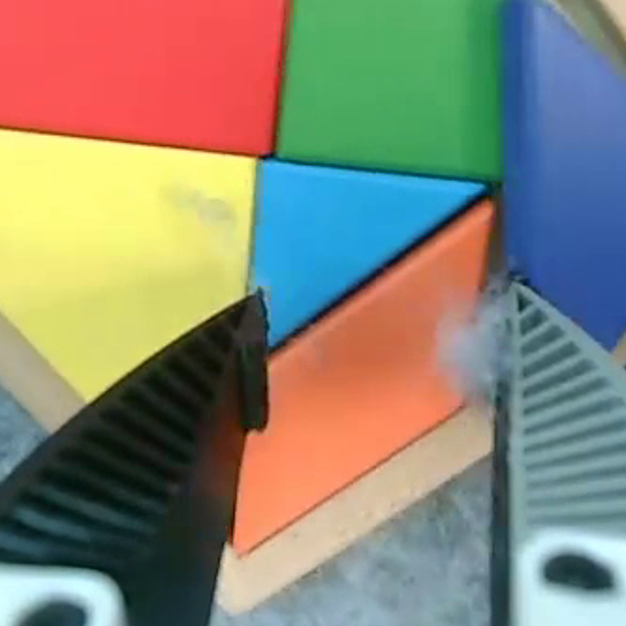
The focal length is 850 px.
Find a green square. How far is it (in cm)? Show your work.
Location: (401, 46)
Edge pixels: (288, 35), (497, 58)
Apparent size = √((497 - 288)² + (58 - 35)²) = 210 px
Actual size ≈ 3.0 cm
Depth = focal length · actual size / apparent size = 850 · 3.0 / 210 = 12.1 cm
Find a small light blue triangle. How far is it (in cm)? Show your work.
Location: (343, 232)
Edge pixels: (304, 166), (380, 269)
Apparent size = √((380 - 304)² + (269 - 166)²) = 128 px
Actual size ≈ 2.0 cm
Depth = focal length · actual size / apparent size = 850 · 2.0 / 128 = 13.3 cm
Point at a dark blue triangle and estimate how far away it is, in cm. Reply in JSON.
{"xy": [600, 198], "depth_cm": 12.7}
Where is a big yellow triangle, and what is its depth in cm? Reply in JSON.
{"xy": [55, 232], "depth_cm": 13.4}
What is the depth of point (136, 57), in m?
0.126
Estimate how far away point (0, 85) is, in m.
0.129
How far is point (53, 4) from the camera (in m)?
0.125
